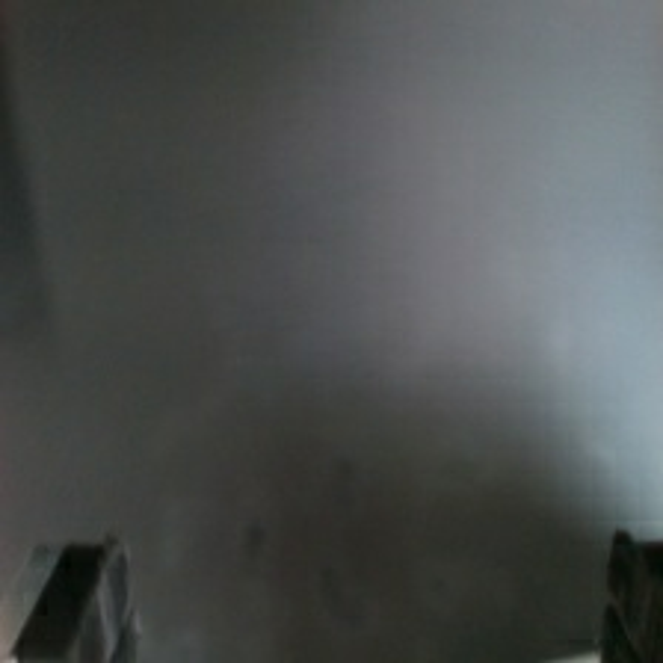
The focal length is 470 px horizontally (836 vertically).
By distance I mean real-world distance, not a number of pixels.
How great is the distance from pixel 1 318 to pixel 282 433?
0.098 meters

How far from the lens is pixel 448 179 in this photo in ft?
0.513

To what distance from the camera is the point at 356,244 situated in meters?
0.159

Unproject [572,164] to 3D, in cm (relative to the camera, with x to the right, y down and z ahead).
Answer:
(7.9, -3.0, 15.7)

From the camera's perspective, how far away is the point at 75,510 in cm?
17.2

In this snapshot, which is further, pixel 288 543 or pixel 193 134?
pixel 288 543

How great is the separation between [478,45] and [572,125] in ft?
0.117

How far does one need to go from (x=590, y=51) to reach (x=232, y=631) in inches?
6.81

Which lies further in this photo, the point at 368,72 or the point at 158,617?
the point at 158,617

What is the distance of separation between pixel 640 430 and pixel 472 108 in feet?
0.311

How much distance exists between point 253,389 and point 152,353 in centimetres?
3.5

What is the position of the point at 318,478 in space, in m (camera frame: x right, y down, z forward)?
(-0.007, 0.032, 0.174)

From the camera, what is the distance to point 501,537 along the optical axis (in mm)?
180

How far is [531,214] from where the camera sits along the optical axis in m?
0.159

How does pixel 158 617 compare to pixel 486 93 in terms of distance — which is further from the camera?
pixel 158 617

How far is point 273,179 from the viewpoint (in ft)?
0.505

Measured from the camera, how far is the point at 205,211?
6.11 inches

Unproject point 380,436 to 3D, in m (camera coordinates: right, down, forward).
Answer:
(0.016, 0.023, 0.172)

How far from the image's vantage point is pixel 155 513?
0.571ft

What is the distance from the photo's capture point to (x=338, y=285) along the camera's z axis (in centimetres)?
16.1

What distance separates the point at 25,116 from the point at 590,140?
183mm
